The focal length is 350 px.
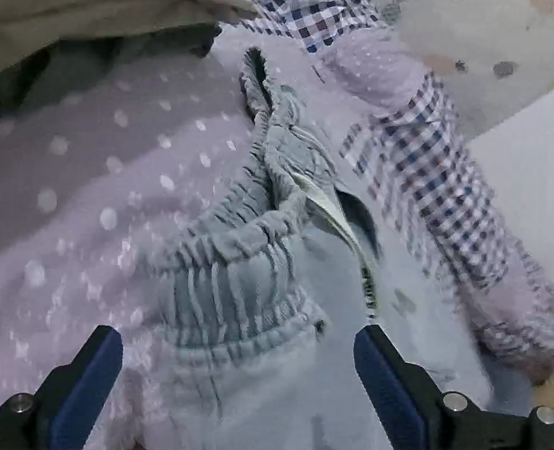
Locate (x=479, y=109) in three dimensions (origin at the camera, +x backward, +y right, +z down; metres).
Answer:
(-1.161, 0.800, -0.448)

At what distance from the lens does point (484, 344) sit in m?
1.142

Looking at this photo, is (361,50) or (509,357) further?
(509,357)

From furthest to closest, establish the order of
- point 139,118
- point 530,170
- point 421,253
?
point 530,170 > point 421,253 > point 139,118

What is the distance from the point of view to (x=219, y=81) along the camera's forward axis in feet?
0.936

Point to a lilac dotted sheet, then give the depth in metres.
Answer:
(14, 240), 0.109 metres

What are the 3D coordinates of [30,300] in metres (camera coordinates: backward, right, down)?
(-0.108, -0.093, 0.029)

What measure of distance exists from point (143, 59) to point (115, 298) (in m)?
0.158

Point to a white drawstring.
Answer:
[349, 234]

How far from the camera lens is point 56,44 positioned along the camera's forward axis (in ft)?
0.364

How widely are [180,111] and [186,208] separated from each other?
0.073 metres

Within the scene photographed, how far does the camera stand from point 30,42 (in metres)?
0.087

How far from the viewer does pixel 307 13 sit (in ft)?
2.384

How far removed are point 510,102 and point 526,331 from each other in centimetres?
84.4

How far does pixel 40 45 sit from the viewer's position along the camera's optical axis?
9.3 cm

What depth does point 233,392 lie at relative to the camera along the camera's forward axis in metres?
0.146

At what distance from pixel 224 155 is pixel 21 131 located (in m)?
0.128

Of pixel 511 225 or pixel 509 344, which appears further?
pixel 511 225

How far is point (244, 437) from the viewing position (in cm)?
14.5
